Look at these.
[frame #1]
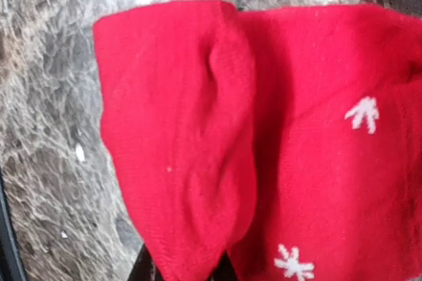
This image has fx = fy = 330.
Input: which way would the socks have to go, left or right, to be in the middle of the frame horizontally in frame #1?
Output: left
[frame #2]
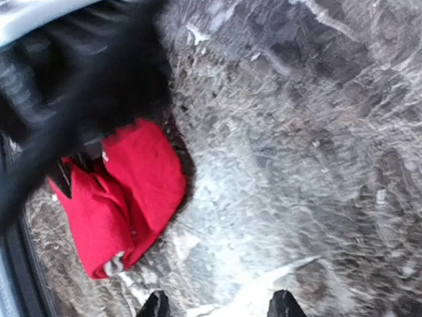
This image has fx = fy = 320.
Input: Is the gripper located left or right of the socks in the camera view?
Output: right
